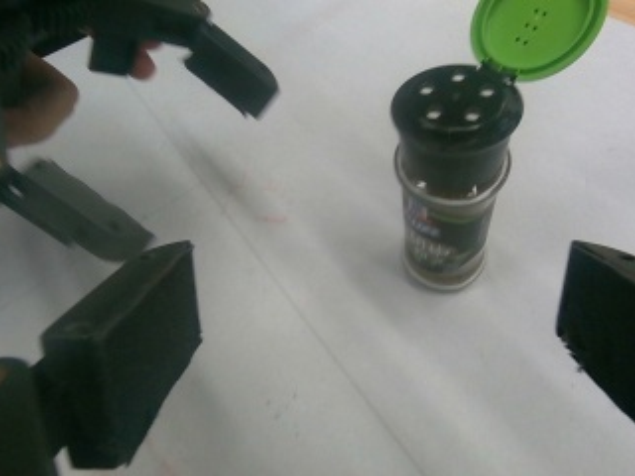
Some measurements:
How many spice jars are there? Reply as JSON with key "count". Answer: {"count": 1}
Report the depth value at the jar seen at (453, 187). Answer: 145 millimeters
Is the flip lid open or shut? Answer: Open
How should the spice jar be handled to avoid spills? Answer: Keep it level; don't tip it
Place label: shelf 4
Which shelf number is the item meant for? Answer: It is meant for shelf 4.
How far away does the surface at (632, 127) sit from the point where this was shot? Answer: 241 millimeters
